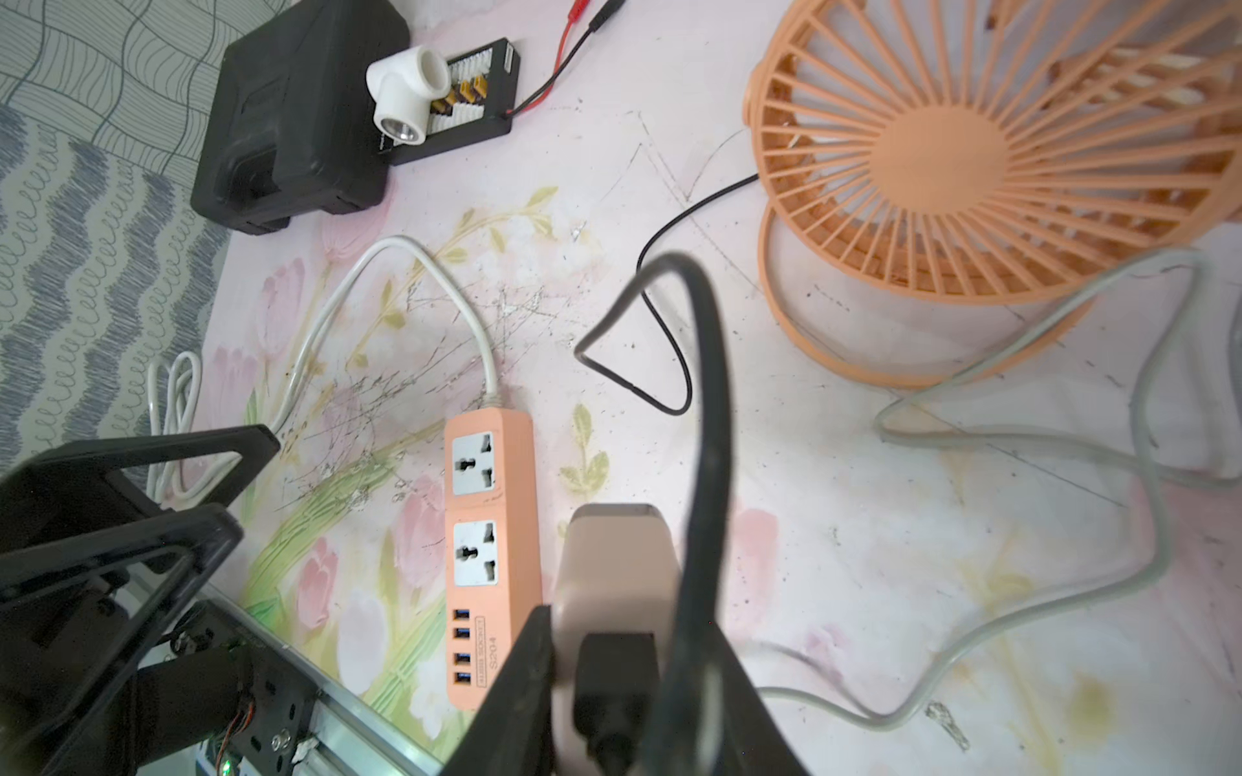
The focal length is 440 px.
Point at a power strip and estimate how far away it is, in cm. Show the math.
Location: (489, 438)
Edges: (448, 559), (539, 558)
Size in pixels = √((539 − 448)² + (559 − 558)²) = 91 px
Physical size ≈ 5.5 cm
Depth = focal length × physical size / size in pixels = 440 × 5.5 / 91 = 26.6 cm
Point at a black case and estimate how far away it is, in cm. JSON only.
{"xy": [291, 141], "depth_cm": 37.1}
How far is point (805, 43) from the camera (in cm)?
13.6
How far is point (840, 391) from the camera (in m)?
0.22
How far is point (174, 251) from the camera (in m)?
0.53
